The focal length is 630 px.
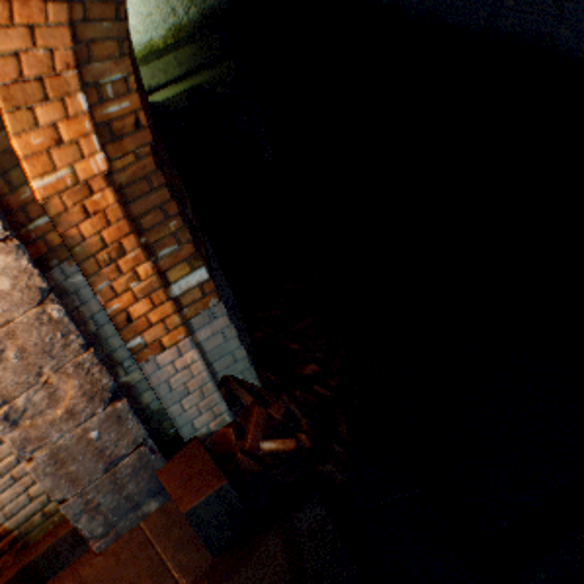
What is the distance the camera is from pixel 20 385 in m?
3.12

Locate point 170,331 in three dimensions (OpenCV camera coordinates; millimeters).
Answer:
(-734, 236, 3612)

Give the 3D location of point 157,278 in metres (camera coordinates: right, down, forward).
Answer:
(-0.78, -0.07, 3.45)

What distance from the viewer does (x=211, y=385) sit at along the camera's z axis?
3.90 meters

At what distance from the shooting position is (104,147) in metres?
3.16

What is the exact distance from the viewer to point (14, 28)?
2644 millimetres

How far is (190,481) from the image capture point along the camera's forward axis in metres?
3.66

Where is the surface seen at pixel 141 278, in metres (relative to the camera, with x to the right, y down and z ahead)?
(-0.86, -0.07, 3.40)

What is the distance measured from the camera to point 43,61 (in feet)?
9.04

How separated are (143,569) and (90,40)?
9.91 feet

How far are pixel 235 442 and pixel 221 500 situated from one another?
1.73 ft

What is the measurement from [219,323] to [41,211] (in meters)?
1.33

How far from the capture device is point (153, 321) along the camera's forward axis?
3530 millimetres

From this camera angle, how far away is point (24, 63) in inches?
107

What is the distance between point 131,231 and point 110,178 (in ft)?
1.01

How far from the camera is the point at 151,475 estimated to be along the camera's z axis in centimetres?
379

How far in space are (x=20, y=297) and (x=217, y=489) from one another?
1.57 m
